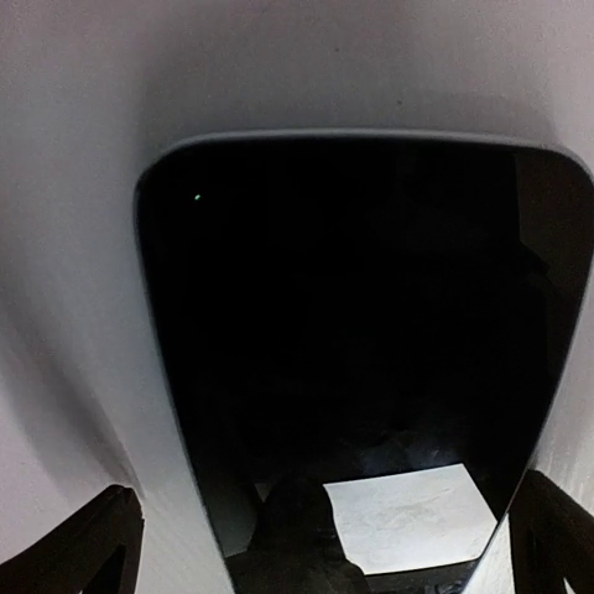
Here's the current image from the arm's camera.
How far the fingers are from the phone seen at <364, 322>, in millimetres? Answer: The fingertips are 53mm from the phone seen at <364, 322>.
